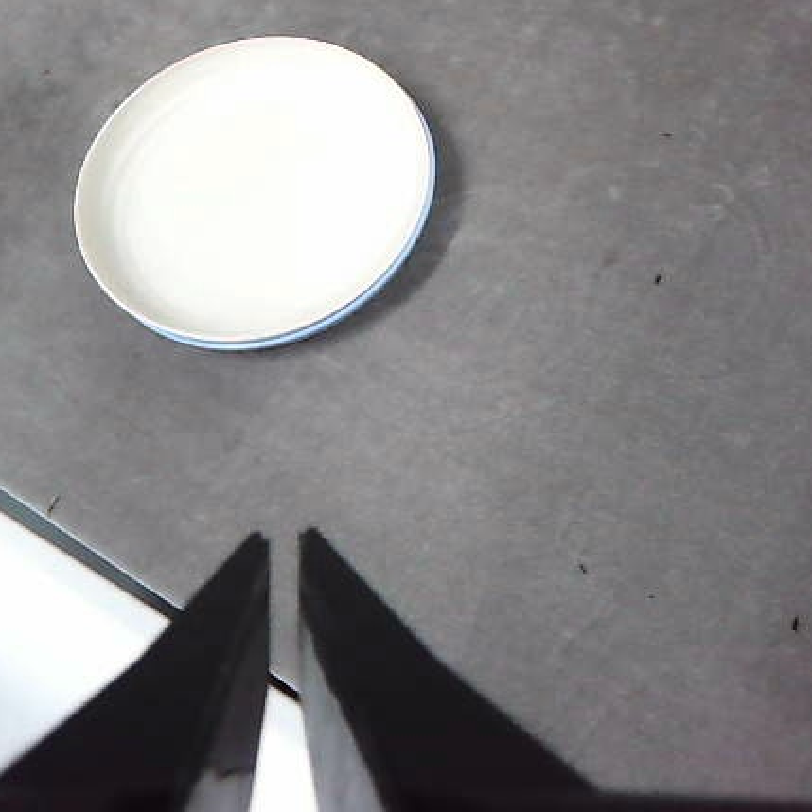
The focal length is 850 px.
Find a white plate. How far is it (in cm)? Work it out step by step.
Location: (254, 192)
Opposite edges: (133, 313), (378, 68)
Span in the image = sqrt((378 - 133)**2 + (313 - 68)**2) = 346 px
Actual span ~ 19.6 cm
Depth = focal length * actual span / span in the image = 850 * 19.6 / 346 = 48.2 cm
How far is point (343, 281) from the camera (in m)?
0.452
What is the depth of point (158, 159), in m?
0.521
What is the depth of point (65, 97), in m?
0.589
